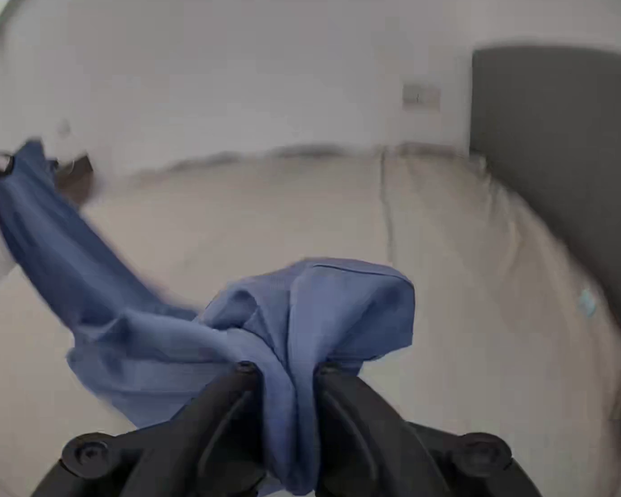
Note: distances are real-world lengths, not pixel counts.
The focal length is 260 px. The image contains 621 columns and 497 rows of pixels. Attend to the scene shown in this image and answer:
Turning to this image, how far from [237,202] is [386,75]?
33.29 inches

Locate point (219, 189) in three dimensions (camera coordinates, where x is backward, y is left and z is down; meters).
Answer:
(-0.897, 0.339, -0.222)

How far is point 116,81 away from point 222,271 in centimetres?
139.8

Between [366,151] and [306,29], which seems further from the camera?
[366,151]

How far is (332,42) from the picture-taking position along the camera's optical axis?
857 millimetres

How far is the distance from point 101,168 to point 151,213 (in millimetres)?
1046

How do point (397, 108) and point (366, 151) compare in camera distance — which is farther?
point (366, 151)

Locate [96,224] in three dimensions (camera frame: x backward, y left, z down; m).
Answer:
(-0.795, 0.867, -0.099)

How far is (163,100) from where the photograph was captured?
40.68 inches

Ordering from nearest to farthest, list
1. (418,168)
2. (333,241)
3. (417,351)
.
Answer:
(417,351), (333,241), (418,168)

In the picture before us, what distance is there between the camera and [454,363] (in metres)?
0.31

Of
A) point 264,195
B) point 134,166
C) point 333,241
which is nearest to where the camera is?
point 333,241

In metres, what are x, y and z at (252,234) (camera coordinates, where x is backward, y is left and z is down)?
(-0.618, 0.143, -0.035)

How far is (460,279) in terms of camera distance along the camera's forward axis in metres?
0.44

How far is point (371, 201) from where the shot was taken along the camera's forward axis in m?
0.71

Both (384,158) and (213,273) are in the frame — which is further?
(384,158)

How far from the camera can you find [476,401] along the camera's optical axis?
25.9 centimetres

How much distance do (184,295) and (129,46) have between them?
1403 mm

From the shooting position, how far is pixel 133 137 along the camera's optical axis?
1.16 meters

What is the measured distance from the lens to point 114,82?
0.95 meters

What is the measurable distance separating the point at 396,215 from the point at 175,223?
2.108 feet

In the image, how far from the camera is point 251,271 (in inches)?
19.98

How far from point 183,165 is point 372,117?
1.02 metres
